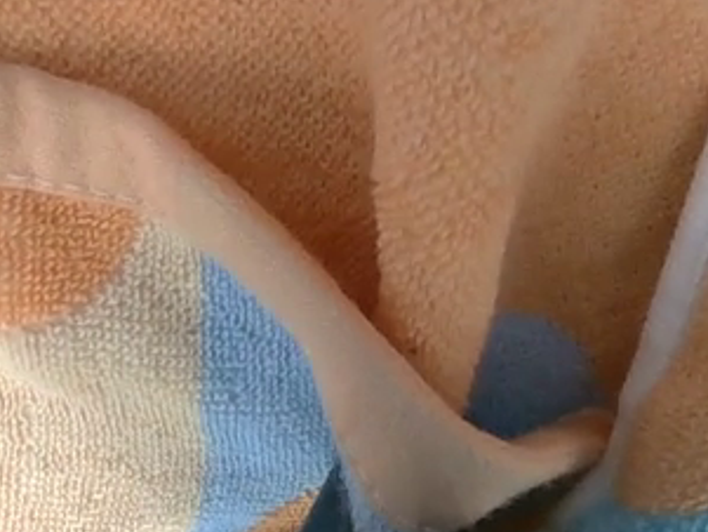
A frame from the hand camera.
How far from the camera would you say point (582,154) is? Report lengths in mm. It's about 114 mm away.
Is point (368,413) at less than 170 mm from the camera? yes
How much is the distance from point (116,69) to point (368,413)? Report lengths in mm. Best guess: 52 mm.
please estimate depth for point (27,71)
Report lengths in mm. That's 116 mm.
Depth reading at point (62,340)? Report lengths in mm. 128 mm.
depth from camera for point (426,95)
Report lengths in mm. It's 105 mm away.
What's the camera depth reading for point (196,220)? Report lengths in mm. The camera is 119 mm from point (196,220).
